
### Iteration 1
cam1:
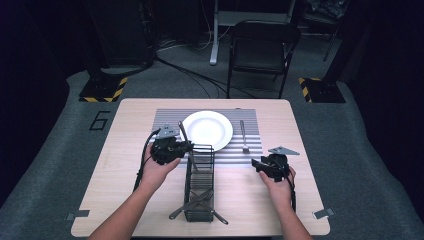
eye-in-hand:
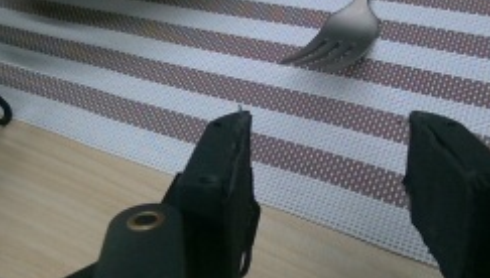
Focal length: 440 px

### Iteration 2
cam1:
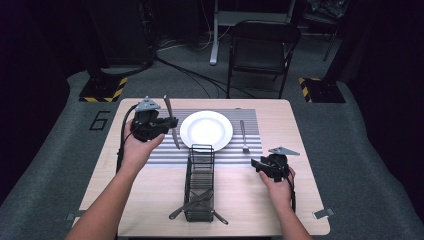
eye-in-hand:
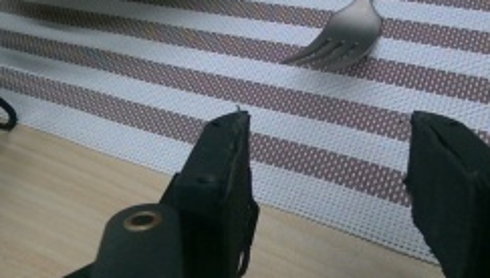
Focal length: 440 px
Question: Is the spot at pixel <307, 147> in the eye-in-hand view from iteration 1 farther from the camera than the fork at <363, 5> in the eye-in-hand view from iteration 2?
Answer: nope

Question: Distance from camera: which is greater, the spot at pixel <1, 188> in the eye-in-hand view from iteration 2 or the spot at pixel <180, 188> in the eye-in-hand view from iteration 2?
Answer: the spot at pixel <1, 188> in the eye-in-hand view from iteration 2

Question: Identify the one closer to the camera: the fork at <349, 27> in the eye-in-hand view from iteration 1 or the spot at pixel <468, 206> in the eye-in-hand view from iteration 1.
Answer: the spot at pixel <468, 206> in the eye-in-hand view from iteration 1

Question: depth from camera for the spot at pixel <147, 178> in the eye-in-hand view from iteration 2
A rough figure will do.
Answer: about 17 centimetres

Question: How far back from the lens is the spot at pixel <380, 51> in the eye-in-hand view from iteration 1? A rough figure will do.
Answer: about 17 centimetres

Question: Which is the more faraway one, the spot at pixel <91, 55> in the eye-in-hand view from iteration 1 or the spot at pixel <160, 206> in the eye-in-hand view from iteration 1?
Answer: the spot at pixel <91, 55> in the eye-in-hand view from iteration 1

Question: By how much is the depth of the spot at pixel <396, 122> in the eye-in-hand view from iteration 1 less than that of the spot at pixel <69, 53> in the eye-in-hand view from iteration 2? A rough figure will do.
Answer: 7 centimetres

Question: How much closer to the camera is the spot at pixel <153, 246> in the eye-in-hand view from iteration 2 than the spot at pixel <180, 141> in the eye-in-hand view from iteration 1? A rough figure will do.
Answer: 11 centimetres

